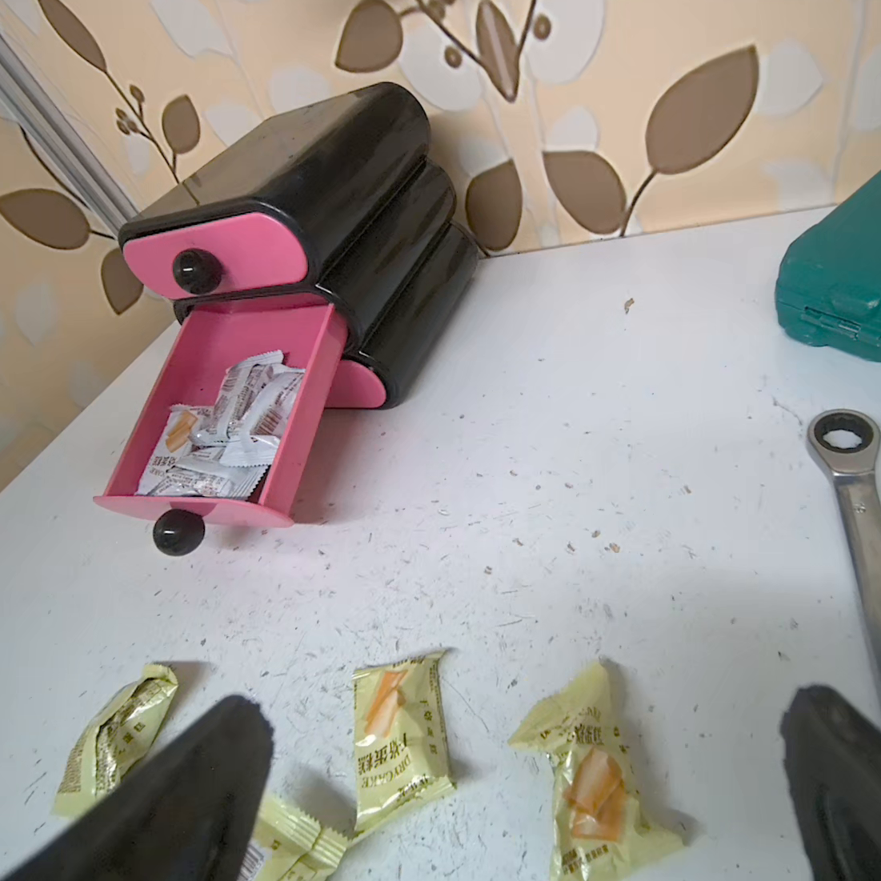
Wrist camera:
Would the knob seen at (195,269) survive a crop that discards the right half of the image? yes
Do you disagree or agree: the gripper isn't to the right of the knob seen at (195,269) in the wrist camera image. disagree
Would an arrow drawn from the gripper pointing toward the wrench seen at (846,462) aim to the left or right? right
